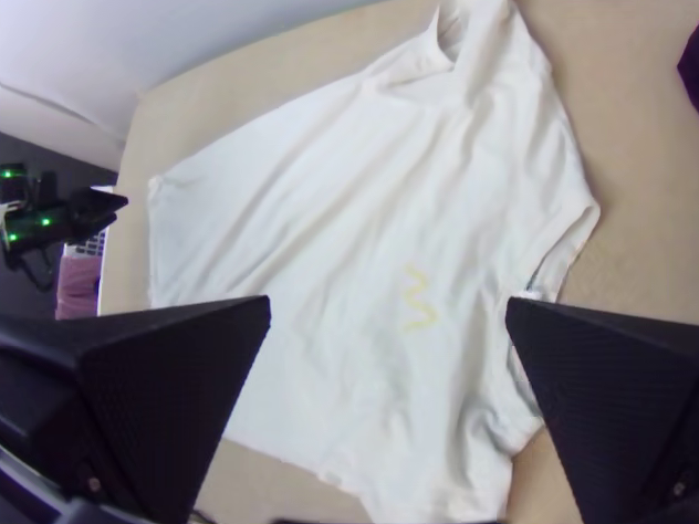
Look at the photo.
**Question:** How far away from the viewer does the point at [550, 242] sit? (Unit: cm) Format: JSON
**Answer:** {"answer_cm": 27.2}

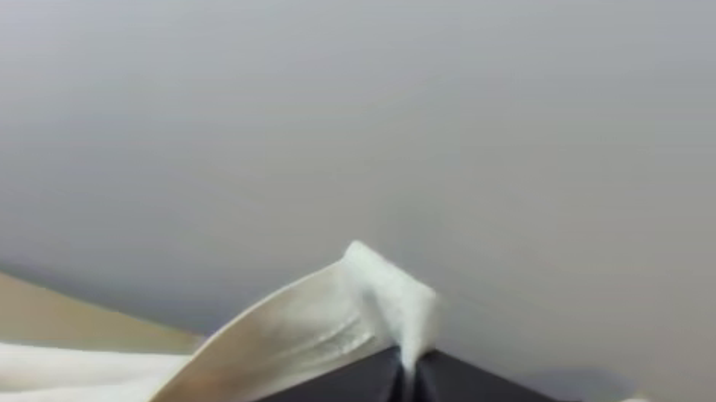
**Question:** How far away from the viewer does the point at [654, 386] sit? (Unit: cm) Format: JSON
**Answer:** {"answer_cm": 65.9}

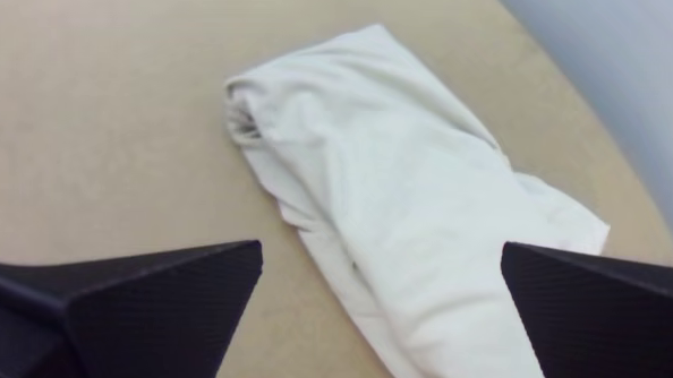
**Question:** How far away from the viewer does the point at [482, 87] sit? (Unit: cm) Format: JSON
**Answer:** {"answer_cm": 31.6}

